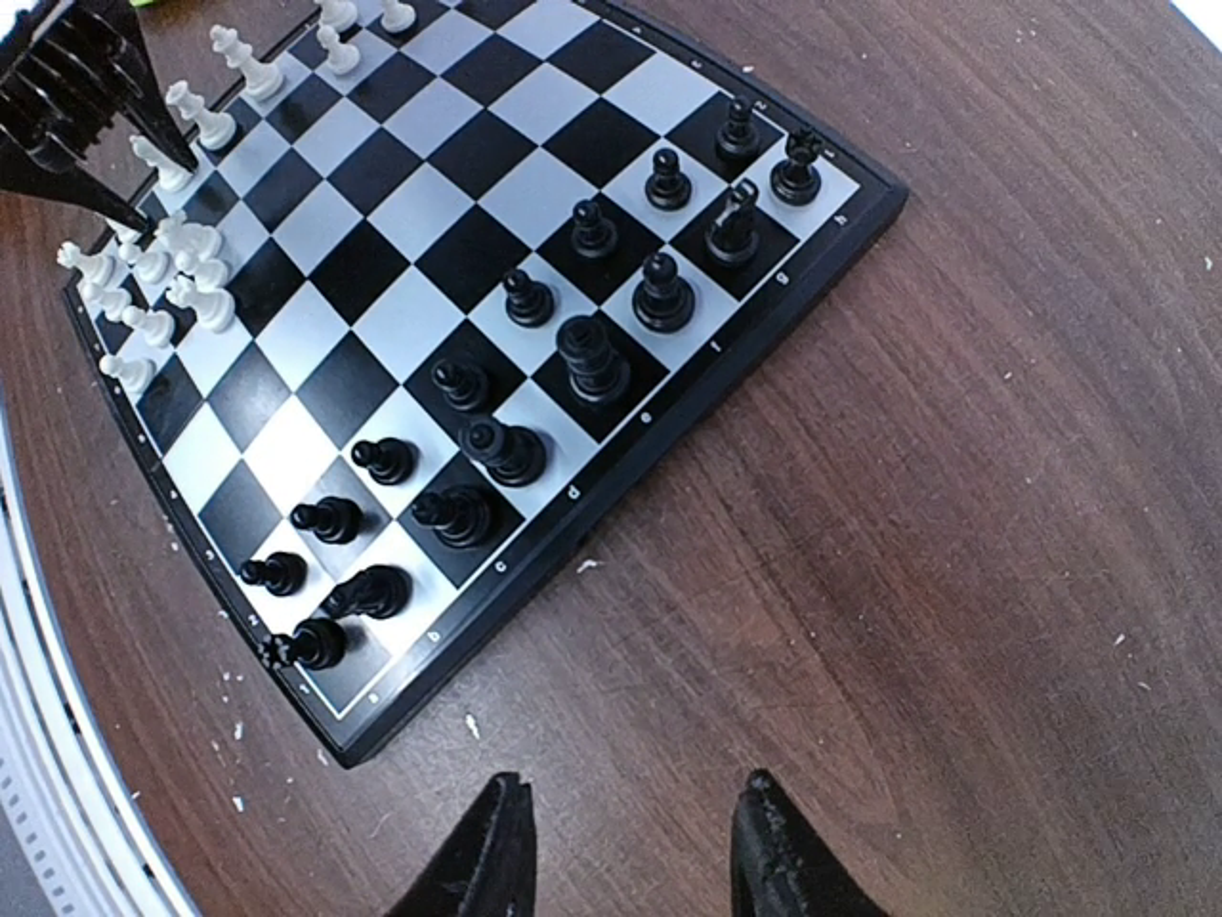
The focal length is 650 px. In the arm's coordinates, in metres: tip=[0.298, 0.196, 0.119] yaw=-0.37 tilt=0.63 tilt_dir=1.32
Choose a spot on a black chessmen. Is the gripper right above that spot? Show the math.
Black chessmen: at (663, 297)
Going straight down, the gripper lands at: (661, 694)
Offset right in the image ≈ 0.006 m
Offset up in the image ≈ 0.118 m
Image right, in the arm's axes = (cos(yaw), sin(yaw)) = (cos(-0.37), sin(-0.37)) = (0.932, -0.362)
Image up, in the arm's axes = (-sin(yaw), cos(yaw)) = (0.362, 0.932)
Move = offset right · image right + offset up · image up = 0.006 · (0.932, -0.362) + 0.118 · (0.362, 0.932) = (0.048, 0.108) m
Target = tip + move = (0.298, 0.196) + (0.048, 0.108) = (0.346, 0.304) m
Length of the move = √(0.048² + 0.108²) = 0.118 m
Lined up (within 0.02 m)? 0.118 ≥ 0.02, so no
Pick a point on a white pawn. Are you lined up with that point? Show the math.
White pawn: at (340, 56)
Going straight down, the gripper lands at: (661, 694)
Offset right in the image ≈ -0.130 m
Offset up in the image ≈ 0.257 m
Image right, in the arm's axes = (cos(yaw), sin(yaw)) = (cos(-0.37), sin(-0.37)) = (0.932, -0.362)
Image up, in the arm's axes = (-sin(yaw), cos(yaw)) = (0.362, 0.932)
Move = offset right · image right + offset up · image up = -0.130 · (0.932, -0.362) + 0.257 · (0.362, 0.932) = (-0.028, 0.287) m
Target = tip + move = (0.298, 0.196) + (-0.028, 0.287) = (0.270, 0.483) m
Length of the move = √((-0.028)² + 0.287²) = 0.288 m
Lined up (within 0.02 m)? 0.288 ≥ 0.02, so no
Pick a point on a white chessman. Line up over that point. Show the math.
White chessman: at (218, 125)
Going straight down, the gripper lands at: (661, 694)
Offset right in the image ≈ -0.192 m
Offset up in the image ≈ 0.235 m
Image right, in the arm's axes = (cos(yaw), sin(yaw)) = (cos(-0.37), sin(-0.37)) = (0.932, -0.362)
Image up, in the arm's axes = (-sin(yaw), cos(yaw)) = (0.362, 0.932)
Move = offset right · image right + offset up · image up = -0.192 · (0.932, -0.362) + 0.235 · (0.362, 0.932) = (-0.094, 0.289) m
Target = tip + move = (0.298, 0.196) + (-0.094, 0.289) = (0.204, 0.485) m
Length of the move = √((-0.094)² + 0.289²) = 0.304 m
Already lined up (within 0.02 m)? 0.304 ≥ 0.02, so no
